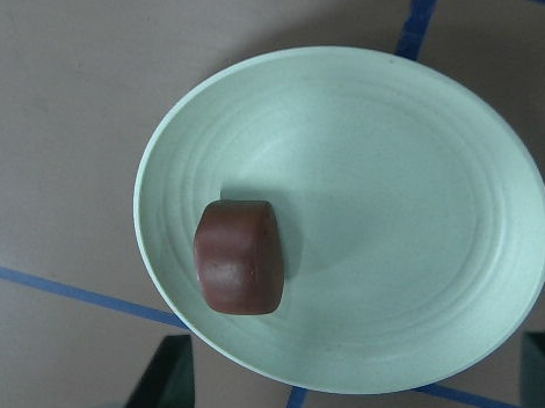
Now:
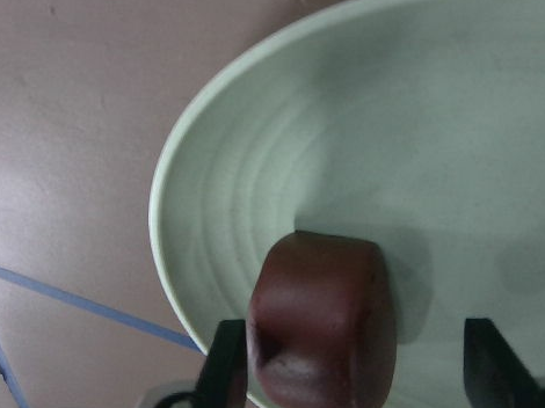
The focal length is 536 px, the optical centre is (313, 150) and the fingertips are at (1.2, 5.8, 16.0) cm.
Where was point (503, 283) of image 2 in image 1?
[341, 221]
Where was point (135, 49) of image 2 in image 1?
[128, 87]
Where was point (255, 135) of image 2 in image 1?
[200, 135]
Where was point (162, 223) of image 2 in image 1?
[141, 197]
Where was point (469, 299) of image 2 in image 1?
[323, 235]
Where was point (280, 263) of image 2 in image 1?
[212, 212]
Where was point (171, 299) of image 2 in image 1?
[141, 250]
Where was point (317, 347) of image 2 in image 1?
[236, 255]
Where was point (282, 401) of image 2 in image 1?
[217, 303]
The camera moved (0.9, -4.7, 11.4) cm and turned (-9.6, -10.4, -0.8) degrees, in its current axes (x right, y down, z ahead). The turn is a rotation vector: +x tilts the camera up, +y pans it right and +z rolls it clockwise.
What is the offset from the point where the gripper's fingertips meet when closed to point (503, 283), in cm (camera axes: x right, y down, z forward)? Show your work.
In image 1: (341, 221)
Lens distortion: small
Corrected for the turn = (341, 221) rotated by (9.6, 10.4, 0.8) degrees = (440, 132)
Parallax in y = 132 - 283 = -151 px
Pixels from centre = 132 - 150 = -18 px
Depth = (focal length * move down - pixels from centre * move ahead) / parallax = (536 * (-4.7) - (-18) * 11.4) / (-151) = (-2519.2 - (-205.2)) / (-151) = -2314 / (-151) = 15.3 cm
Right of the camera = (x - centre x) * depth / focal length = (503 - 313) * 15.3 / 536 = 5.4 cm
Down from the camera = (y - centre y) * depth / focal length = (283 - 150) * 15.3 / 536 = 3.8 cm
From the fingertips = (right, down, depth) - fingertips = (5.4, 3.8, 15.3) - (1.2, 5.8, 16.0) = (4.2, -2.0, -0.7) cm
Is that point where the fingertips would close? no
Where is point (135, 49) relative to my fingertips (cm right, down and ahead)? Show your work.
In image 1: (128, 87)
Lens distortion: small
Corrected for the turn = (128, 87) rotated by (9.6, 10.4, 0.8) degrees = (229, -4)
Parallax in x = 229 - 135 = 94 px
Pixels from centre = 229 - 313 = -84 px
Depth = (focal length * move right - pixels from centre * move ahead) / parallax = (536 * 0.9 - (-84) * 11.4) / 94 = (482.4 - (-957.6)) / 94 = 1440 / 94 = 15.3 cm
Right of the camera = (x - centre x) * depth / focal length = (135 - 313) * 15.3 / 536 = -5.1 cm
Down from the camera = (y - centre y) * depth / focal length = (49 - 150) * 15.3 / 536 = -2.9 cm
From the fingertips = (right, down, depth) - fingertips = (-5.1, -2.9, 15.3) - (1.2, 5.8, 16.0) = (-6.3, -8.7, -0.7) cm
Is that point where the fingertips would close? no
